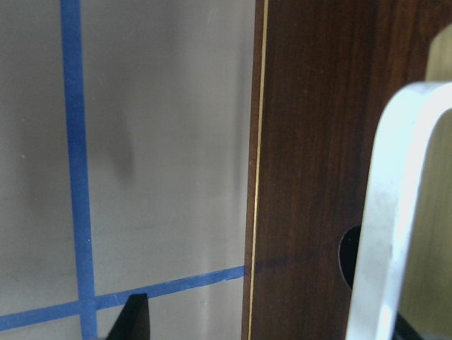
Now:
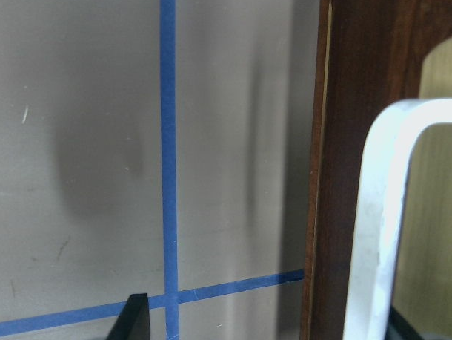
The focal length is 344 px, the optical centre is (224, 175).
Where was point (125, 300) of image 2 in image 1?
[31, 309]
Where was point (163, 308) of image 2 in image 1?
[77, 316]
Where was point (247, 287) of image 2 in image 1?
[178, 288]
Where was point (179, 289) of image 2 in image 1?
[96, 294]
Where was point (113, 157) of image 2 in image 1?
[3, 142]
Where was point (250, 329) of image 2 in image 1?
[182, 333]
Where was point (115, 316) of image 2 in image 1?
[17, 328]
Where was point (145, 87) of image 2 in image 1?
[43, 59]
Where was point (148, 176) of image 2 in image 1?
[51, 165]
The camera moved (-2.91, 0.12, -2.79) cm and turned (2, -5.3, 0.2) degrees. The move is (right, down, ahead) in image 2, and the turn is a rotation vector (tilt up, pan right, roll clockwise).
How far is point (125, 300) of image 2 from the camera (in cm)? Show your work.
Match in image 1: (31, 309)
Lens distortion: small
Without the rotation = (31, 309) rotated by (-2, 5.3, -0.2) degrees = (69, 317)
Shift in x = 69 - 125 = -56 px
Pixels from centre = 69 - 224 = -155 px
Depth = (focal length * move right - pixels from centre * move ahead) / shift = (344 * (-2.91) - (-155) * (-2.79)) / (-56) = (-1001.04 - 432.45) / (-56) = -1433.49 / (-56) = 25.6 cm
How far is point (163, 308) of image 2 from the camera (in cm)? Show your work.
Match in image 1: (77, 316)
Lens distortion: small
Without the rotation = (77, 316) rotated by (-2, 5.3, -0.2) degrees = (112, 326)
Shift in x = 112 - 163 = -51 px
Pixels from centre = 112 - 224 = -112 px
Depth = (focal length * move right - pixels from centre * move ahead) / shift = (344 * (-2.91) - (-112) * (-2.79)) / (-51) = (-1001.04 - 312.48) / (-51) = -1313.52 / (-51) = 25.8 cm
